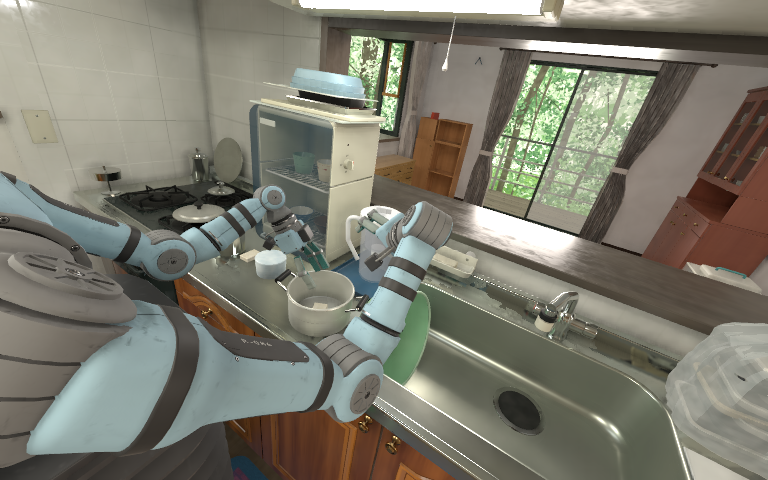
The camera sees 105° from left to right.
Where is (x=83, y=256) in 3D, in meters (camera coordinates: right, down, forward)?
(-0.241, 0.013, 0.238)

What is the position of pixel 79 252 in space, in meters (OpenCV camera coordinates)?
(-0.241, 0.010, 0.235)

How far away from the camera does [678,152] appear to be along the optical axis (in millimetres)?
3363

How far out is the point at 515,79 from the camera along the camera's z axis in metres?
3.89

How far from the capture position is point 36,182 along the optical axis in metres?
1.21

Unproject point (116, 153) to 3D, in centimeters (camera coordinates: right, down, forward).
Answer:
(-126.1, -40.8, 139.6)

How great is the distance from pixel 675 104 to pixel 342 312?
4.40 metres

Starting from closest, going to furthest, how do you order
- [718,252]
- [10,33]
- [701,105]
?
[10,33] → [718,252] → [701,105]

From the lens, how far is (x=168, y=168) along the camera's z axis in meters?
1.60

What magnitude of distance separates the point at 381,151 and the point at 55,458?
4.15 meters

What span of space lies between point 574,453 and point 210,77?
7.112 ft

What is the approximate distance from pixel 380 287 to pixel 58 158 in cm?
163.8

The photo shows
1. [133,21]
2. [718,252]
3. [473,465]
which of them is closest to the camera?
[473,465]

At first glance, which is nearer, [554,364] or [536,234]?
[554,364]

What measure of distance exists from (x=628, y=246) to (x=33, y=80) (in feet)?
17.55

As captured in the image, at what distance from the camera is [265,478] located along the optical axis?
1.19 m

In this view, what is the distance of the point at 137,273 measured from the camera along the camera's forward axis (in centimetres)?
114.9

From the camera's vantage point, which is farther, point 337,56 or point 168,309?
point 337,56

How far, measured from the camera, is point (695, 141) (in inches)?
128.57

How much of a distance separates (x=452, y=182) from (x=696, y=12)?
396.0cm

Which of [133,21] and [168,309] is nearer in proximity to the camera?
[168,309]

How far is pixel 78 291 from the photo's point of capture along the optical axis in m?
0.16

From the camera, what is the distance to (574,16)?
0.68 metres
